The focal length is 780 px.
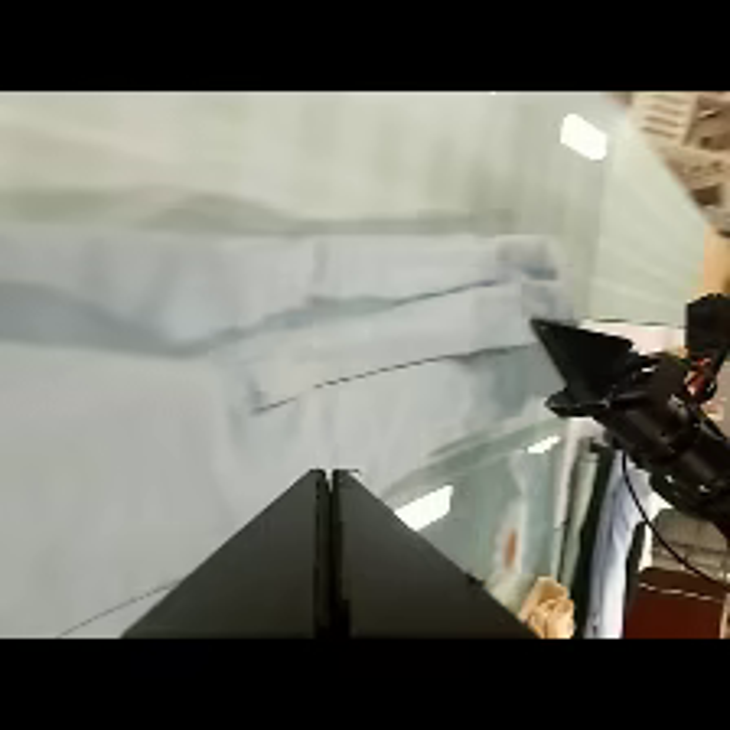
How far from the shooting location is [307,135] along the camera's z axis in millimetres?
389

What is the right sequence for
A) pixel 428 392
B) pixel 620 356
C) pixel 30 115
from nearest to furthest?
pixel 30 115 < pixel 428 392 < pixel 620 356

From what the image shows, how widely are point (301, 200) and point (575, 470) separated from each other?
711 millimetres

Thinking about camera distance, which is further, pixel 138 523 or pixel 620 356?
pixel 620 356

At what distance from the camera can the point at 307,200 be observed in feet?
1.309

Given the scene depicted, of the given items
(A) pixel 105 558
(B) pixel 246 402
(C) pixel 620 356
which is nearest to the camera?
(A) pixel 105 558

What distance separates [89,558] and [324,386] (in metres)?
0.173

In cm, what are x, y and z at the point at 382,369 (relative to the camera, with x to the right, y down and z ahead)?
(2.8, -0.5, 50.2)

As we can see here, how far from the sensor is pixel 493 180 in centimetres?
60.7

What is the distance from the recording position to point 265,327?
38.7 cm

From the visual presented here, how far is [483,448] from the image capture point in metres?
0.689

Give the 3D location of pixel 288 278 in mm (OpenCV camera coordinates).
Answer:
(-26, -50, 397)

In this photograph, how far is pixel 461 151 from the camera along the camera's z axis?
0.545m

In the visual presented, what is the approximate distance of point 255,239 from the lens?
368mm

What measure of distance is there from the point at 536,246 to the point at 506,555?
30.8cm

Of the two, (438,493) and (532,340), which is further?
(532,340)

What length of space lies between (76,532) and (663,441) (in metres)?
0.525

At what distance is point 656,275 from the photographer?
126.3 cm

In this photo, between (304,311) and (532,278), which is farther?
(532,278)

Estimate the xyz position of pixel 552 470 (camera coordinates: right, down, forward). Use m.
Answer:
(0.245, 0.108, 0.903)

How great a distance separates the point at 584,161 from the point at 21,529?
705 millimetres

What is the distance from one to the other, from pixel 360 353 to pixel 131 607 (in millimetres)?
204

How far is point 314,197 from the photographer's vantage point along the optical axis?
403 mm
